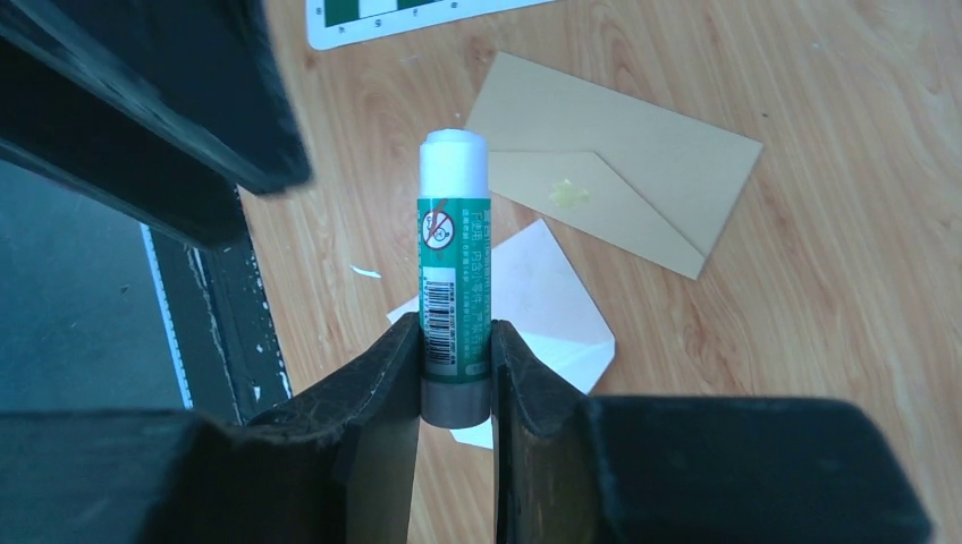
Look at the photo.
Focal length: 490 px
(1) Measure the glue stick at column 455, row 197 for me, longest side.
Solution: 3.0 in
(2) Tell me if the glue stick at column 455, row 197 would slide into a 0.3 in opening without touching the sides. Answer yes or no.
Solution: no
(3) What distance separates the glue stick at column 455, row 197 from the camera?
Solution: 4.7 in
